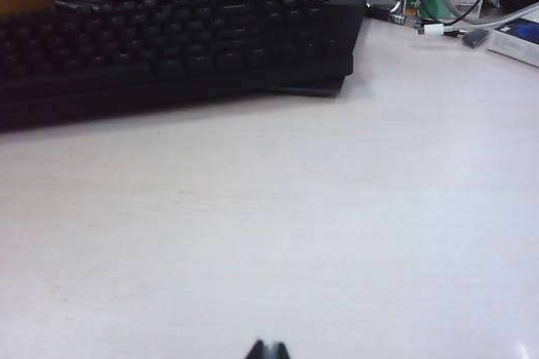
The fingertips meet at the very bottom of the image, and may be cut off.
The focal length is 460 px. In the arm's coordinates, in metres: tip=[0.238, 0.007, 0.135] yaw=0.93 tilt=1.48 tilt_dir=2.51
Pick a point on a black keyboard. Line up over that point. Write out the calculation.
Black keyboard: at (154, 49)
Going straight down, the gripper lands: below the picture
Offset right in the picture: about -0.129 m
Offset up in the picture: about 0.315 m
Picture right, in the arm's axes = (cos(yaw), sin(yaw)) = (cos(0.93), sin(0.93)) = (0.598, 0.802)
Picture up, in the arm's axes = (-sin(yaw), cos(yaw)) = (-0.802, 0.598)
Move = offset right * picture right + offset up * picture up = -0.129 * (0.598, 0.802) + 0.315 * (-0.802, 0.598) = (-0.330, 0.085) m
New position = tip + move = (0.238, 0.007) + (-0.330, 0.085) = (-0.092, 0.092) m
Length of the move = sqrt((-0.330)^2 + 0.085^2) = 0.341 m
Lined up to begin with (within 0.02 m)? 0.341 >= 0.02, so no
